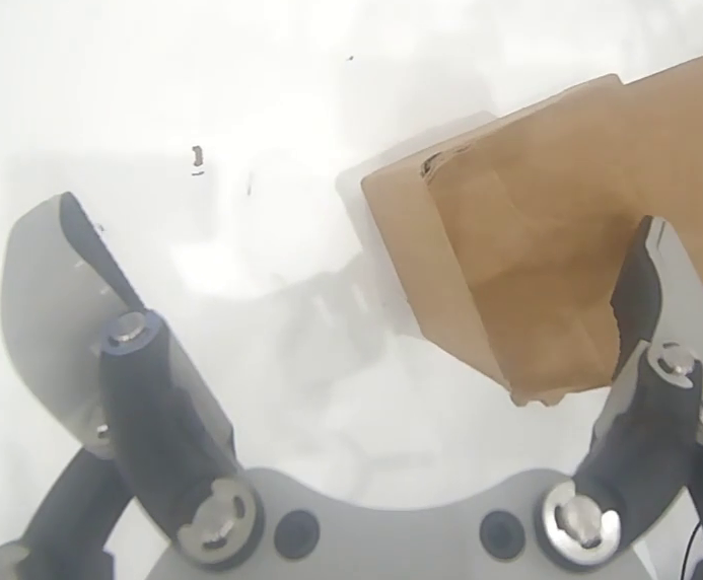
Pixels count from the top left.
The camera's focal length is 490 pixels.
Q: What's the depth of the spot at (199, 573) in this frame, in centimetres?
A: approximately 6.3 cm
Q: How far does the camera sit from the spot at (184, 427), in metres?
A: approximately 0.075 m
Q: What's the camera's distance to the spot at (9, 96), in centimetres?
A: approximately 17.8 cm
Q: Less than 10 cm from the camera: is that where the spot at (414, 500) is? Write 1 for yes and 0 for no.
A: 0
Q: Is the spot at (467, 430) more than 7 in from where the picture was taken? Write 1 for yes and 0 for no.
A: 1
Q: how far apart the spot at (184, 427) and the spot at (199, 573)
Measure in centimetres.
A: approximately 1.9 cm
